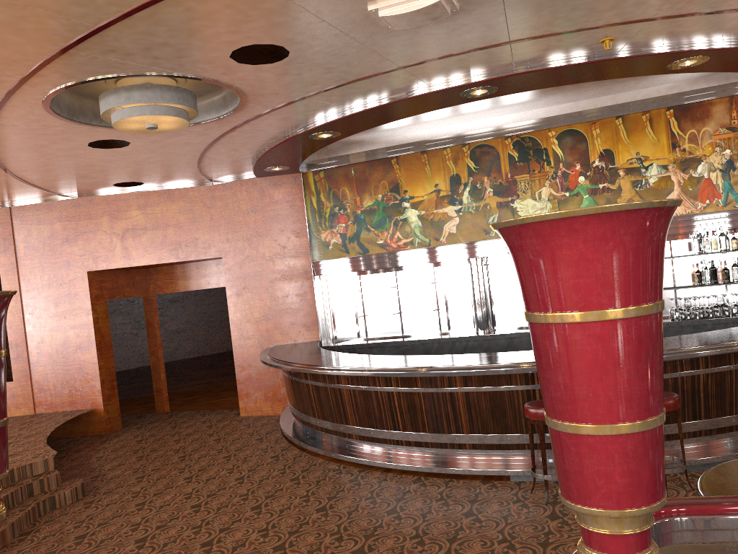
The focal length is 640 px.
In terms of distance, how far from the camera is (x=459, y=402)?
5873 millimetres

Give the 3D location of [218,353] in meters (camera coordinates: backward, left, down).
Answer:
(-20.42, 4.82, 2.17)

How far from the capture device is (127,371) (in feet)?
59.5

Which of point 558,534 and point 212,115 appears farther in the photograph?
point 212,115

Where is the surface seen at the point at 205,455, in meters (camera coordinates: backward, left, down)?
(-7.67, 1.96, 2.03)

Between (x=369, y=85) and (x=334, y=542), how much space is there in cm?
380

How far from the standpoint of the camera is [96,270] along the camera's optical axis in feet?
31.7

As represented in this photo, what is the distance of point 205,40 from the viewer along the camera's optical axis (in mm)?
4234

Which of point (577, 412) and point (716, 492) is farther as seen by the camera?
point (716, 492)

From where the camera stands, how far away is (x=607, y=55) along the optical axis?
5.49 metres

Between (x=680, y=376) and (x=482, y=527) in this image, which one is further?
(x=680, y=376)

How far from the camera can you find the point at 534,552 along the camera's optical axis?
13.8 feet

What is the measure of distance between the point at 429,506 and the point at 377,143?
17.6 feet

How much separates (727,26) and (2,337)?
557cm

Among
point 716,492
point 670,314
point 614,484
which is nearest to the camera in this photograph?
point 614,484

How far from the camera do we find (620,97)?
25.8ft

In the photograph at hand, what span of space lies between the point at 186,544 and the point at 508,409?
2915 mm

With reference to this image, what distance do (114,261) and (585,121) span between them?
22.7 ft

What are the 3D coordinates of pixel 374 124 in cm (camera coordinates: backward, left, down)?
(-690, -6, -174)

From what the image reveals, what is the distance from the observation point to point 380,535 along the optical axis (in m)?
4.77

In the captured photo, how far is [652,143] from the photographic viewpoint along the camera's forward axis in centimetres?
782

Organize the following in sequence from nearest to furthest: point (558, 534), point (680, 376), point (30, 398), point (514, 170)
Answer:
point (558, 534)
point (680, 376)
point (514, 170)
point (30, 398)
